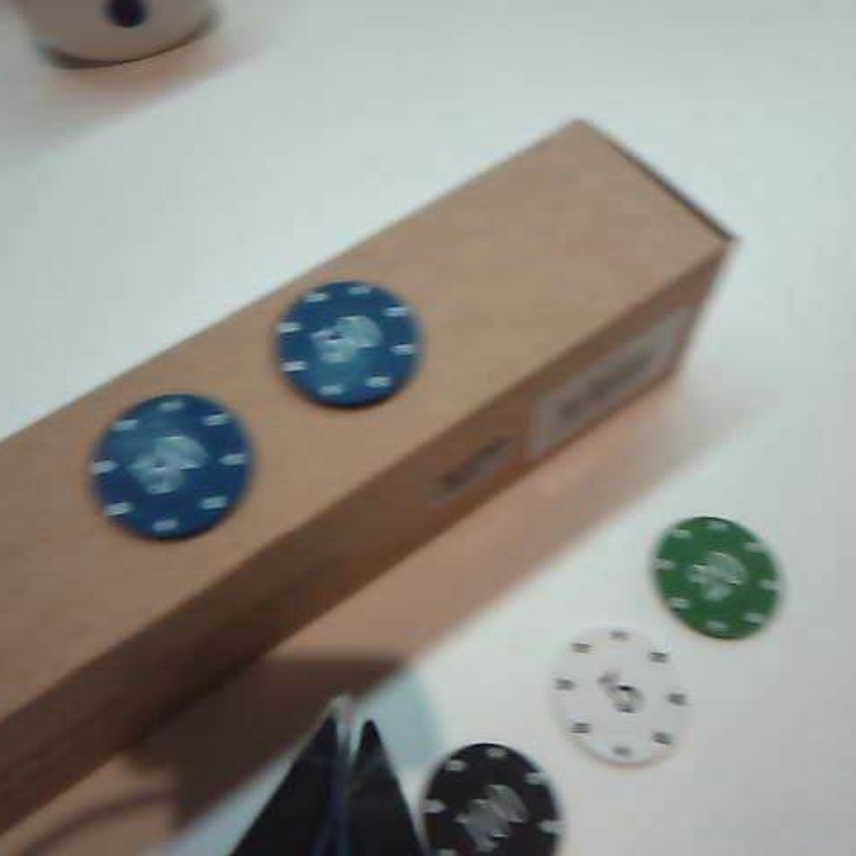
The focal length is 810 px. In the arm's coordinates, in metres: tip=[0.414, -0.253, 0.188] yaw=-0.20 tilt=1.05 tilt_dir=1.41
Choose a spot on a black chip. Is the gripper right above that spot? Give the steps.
Black chip: pixel (494, 798)
Where the gripper would land: (422, 849)
Gap right in the image ≈ 0.020 m
Gap up in the image ≈ 0.013 m
Image right, in the arm's axes = (cos(yaw), sin(yaw)) = (cos(-0.20), sin(-0.20)) = (0.980, -0.199)
Image up, in the arm's axes = (-sin(yaw), cos(yaw)) = (0.199, 0.980)
Move = gap right × image right + gap up × image up = 0.020 × (0.980, -0.199) + 0.013 × (0.199, 0.980) = (0.022, 0.009) m
Goal = tip + move = (0.414, -0.253) + (0.022, 0.009) = (0.436, -0.244) m
Distance to move = √(0.022² + 0.009²) = 0.024 m
Lined up (within 0.02 m)? 0.024 ≥ 0.02, so no
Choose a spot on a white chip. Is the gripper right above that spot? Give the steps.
White chip: pixel (617, 692)
Where the gripper would land: (422, 849)
Gap right in the image ≈ 0.057 m
Gap up in the image ≈ 0.041 m
Image right, in the arm's axes = (cos(yaw), sin(yaw)) = (cos(-0.20), sin(-0.20)) = (0.980, -0.199)
Image up, in the arm's axes = (-sin(yaw), cos(yaw)) = (0.199, 0.980)
Move = gap right × image right + gap up × image up = 0.057 × (0.980, -0.199) + 0.041 × (0.199, 0.980) = (0.064, 0.029) m
Goal = tip + move = (0.414, -0.253) + (0.064, 0.029) = (0.478, -0.224) m
Distance to move = √(0.064² + 0.029²) = 0.070 m
Lined up (within 0.02 m)? 0.070 ≥ 0.02, so no
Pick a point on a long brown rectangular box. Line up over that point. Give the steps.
Long brown rectangular box: pixel (535, 234)
Where the gripper would land: (422, 849)
Gap right in the image ≈ 0.035 m
Gap up in the image ≈ 0.152 m
Image right, in the arm's axes = (cos(yaw), sin(yaw)) = (cos(-0.20), sin(-0.20)) = (0.980, -0.199)
Image up, in the arm's axes = (-sin(yaw), cos(yaw)) = (0.199, 0.980)
Move = gap right × image right + gap up × image up = 0.035 × (0.980, -0.199) + 0.152 × (0.199, 0.980) = (0.065, 0.142) m
Goal = tip + move = (0.414, -0.253) + (0.065, 0.142) = (0.479, -0.111) m
Distance to move = √(0.065² + 0.142²) = 0.156 m
Lined up already (within 0.02 m)? 0.156 ≥ 0.02, so no
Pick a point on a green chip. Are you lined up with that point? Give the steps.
Green chip: pixel (716, 573)
Where the gripper would land: (422, 849)
Gap right in the image ≈ 0.091 m
Gap up in the image ≈ 0.078 m
Image right, in the arm's axes = (cos(yaw), sin(yaw)) = (cos(-0.20), sin(-0.20)) = (0.980, -0.199)
Image up, in the arm's axes = (-sin(yaw), cos(yaw)) = (0.199, 0.980)
Move = gap right × image right + gap up × image up = 0.091 × (0.980, -0.199) + 0.078 × (0.199, 0.980) = (0.105, 0.058) m
Goal = tip + move = (0.414, -0.253) + (0.105, 0.058) = (0.519, -0.195) m
Distance to move = √(0.105² + 0.058²) = 0.120 m
Lined up (within 0.02 m)? 0.120 ≥ 0.02, so no
